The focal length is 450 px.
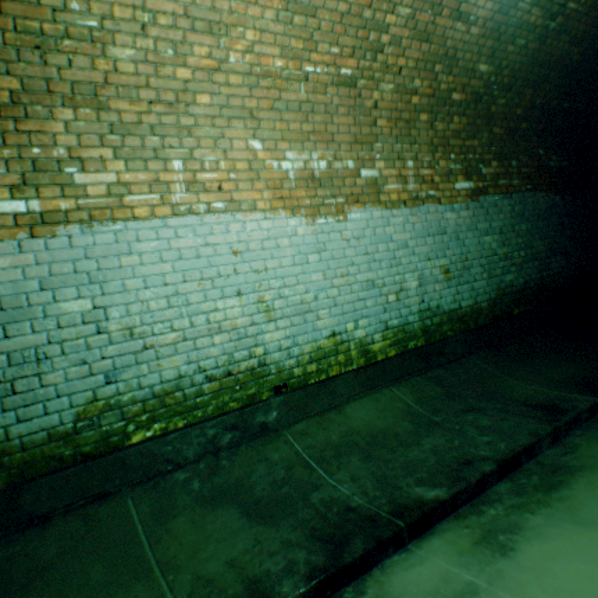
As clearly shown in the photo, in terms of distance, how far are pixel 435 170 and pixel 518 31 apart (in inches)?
83.5

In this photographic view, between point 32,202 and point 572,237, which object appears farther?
point 572,237

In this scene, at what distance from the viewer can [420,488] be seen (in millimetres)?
3086

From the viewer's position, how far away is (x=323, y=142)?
14.5 feet

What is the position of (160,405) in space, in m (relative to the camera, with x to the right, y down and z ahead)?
(-1.06, 0.80, 3.47)

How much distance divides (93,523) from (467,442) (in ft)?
8.97

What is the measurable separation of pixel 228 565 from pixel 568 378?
3862mm

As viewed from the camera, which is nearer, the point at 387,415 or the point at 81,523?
the point at 81,523

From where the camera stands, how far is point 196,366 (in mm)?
3639

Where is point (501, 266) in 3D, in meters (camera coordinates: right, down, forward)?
(2.73, -0.46, 5.99)

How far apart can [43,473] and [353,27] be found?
4.58m

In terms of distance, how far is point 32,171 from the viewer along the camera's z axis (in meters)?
3.05

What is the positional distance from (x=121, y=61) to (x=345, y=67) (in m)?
2.21

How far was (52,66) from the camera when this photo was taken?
302 centimetres

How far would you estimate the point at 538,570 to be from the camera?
233 cm

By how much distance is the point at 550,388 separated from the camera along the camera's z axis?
14.8 ft

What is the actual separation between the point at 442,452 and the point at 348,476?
0.78 meters

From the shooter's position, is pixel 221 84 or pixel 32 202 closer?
pixel 32 202

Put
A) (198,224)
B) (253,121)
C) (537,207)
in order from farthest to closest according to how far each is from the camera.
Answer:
(537,207)
(253,121)
(198,224)

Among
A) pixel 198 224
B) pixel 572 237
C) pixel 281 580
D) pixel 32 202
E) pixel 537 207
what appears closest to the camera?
pixel 281 580

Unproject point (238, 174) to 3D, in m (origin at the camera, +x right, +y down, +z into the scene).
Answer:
(-0.54, -1.13, 3.92)

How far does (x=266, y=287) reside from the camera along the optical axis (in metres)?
4.03

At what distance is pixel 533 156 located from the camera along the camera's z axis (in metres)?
6.60
